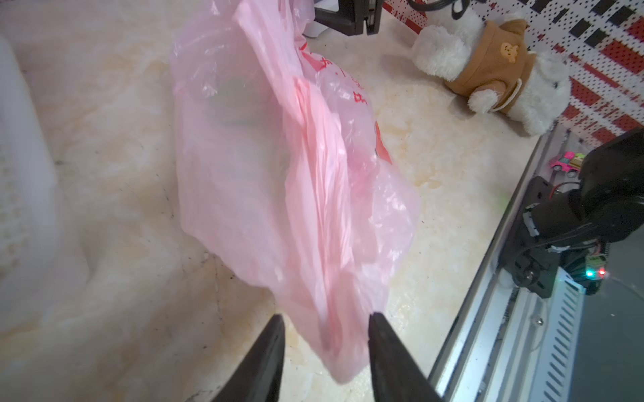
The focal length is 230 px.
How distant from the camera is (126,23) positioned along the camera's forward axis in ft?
1.176

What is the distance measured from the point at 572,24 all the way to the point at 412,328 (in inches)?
22.91

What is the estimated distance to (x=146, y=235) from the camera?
9.23 inches

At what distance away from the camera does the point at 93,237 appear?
22.4cm

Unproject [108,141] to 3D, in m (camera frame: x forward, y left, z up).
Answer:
(0.269, 0.257, 0.064)

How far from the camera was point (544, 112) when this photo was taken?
1.372ft

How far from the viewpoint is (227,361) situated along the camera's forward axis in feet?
0.664

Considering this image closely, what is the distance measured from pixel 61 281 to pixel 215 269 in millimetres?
123

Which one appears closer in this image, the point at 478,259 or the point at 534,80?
the point at 478,259

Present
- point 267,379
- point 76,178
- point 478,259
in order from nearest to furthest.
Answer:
point 267,379 < point 76,178 < point 478,259

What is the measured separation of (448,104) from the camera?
0.442 meters

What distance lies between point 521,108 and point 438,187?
256mm

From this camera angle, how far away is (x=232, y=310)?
8.69 inches

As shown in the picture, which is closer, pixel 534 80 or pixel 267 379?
pixel 267 379

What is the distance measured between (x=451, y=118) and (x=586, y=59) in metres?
0.272

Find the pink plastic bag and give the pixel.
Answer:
[244, 174]

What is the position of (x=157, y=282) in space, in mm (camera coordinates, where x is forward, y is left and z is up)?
(219, 161, -76)

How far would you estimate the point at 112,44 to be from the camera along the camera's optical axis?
33.4 cm
